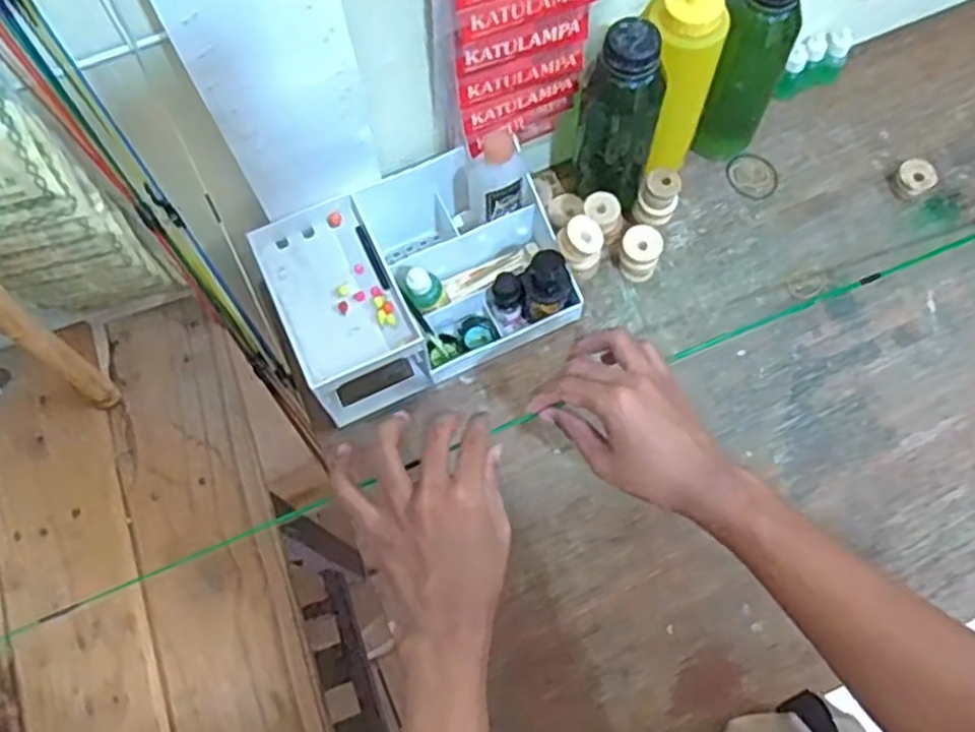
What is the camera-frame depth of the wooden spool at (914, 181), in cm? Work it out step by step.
Edges: (890, 178), (939, 178)
Real size parallel to the image plane ≈ 4.4 cm
Apparent size = 939 - 890 = 49 px
Focal length ≈ 790 px
Depth = focal length * real size / apparent size = 790 * 4.4 / 49 = 70.9 cm
